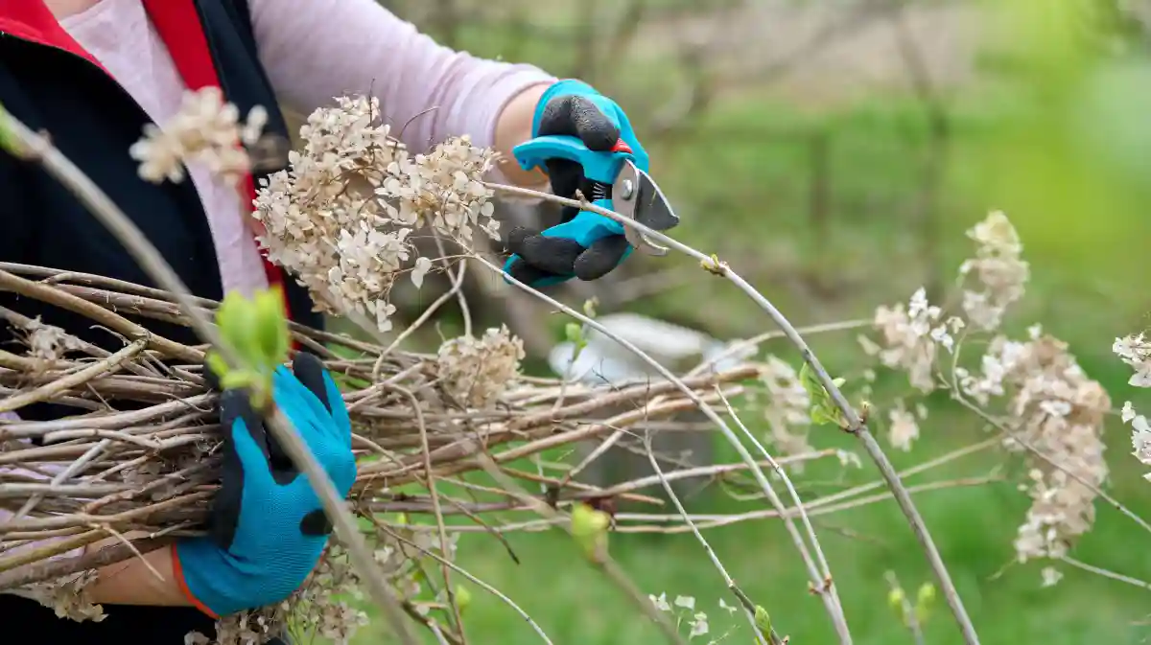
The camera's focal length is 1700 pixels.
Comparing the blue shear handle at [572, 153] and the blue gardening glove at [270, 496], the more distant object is the blue shear handle.
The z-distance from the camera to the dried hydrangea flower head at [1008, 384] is 1208 millimeters.
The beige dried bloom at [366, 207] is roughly 138 millimeters across.
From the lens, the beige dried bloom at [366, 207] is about 965 millimeters away.
